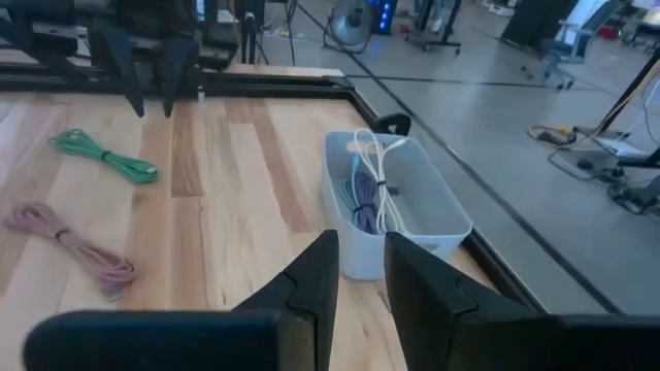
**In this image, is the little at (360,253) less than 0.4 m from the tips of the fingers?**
yes

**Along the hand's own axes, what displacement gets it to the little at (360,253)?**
right by 0.020 m / down by 0.128 m / forward by 0.200 m

